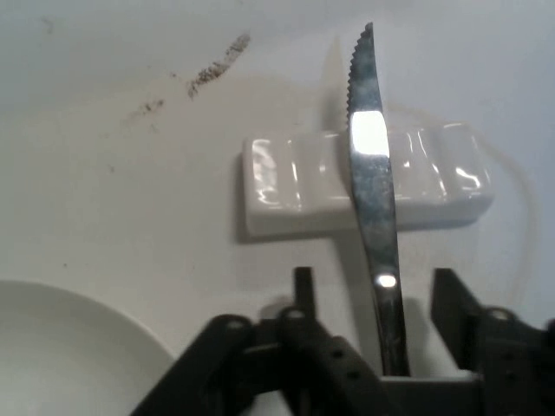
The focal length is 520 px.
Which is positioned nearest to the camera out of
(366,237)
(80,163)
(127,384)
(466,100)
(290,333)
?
(290,333)

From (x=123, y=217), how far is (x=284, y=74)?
106mm

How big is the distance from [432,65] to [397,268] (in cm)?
11.7

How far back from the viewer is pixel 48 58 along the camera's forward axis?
0.259 meters

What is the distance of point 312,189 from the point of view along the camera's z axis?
220mm

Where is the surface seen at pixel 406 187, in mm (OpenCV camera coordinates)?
(53, -8, 218)

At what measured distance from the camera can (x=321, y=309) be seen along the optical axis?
218mm

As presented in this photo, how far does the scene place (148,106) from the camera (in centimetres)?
25.2

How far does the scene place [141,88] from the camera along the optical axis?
0.255m

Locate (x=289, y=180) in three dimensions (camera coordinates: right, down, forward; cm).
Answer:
(0.5, -1.1, 22.1)

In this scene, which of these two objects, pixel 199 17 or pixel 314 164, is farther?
pixel 199 17

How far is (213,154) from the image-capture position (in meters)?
0.243

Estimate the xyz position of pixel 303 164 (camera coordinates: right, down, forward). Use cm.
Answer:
(1.1, -1.9, 22.5)

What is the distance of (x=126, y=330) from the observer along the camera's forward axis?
0.185m

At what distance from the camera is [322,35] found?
273mm

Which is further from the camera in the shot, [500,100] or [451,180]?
[500,100]

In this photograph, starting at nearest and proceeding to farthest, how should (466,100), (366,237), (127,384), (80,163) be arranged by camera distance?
1. (127,384)
2. (366,237)
3. (80,163)
4. (466,100)

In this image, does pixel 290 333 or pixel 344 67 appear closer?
pixel 290 333

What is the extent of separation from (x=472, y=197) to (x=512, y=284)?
0.142 feet

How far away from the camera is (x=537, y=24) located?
11.16 inches

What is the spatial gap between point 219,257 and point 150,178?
0.049m

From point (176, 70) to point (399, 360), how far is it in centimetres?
17.0

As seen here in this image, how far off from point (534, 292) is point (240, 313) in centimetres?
12.5
